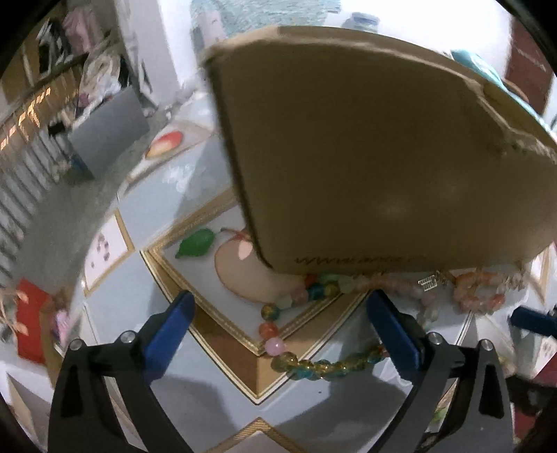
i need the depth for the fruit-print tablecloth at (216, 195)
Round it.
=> 17 cm.
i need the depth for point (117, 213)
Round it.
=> 17 cm.
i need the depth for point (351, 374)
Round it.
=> 9 cm.
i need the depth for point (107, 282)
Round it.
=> 13 cm.
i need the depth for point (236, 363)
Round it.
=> 10 cm.
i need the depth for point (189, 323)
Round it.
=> 10 cm.
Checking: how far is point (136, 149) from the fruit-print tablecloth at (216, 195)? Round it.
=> 142 cm.
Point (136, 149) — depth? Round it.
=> 112 cm.
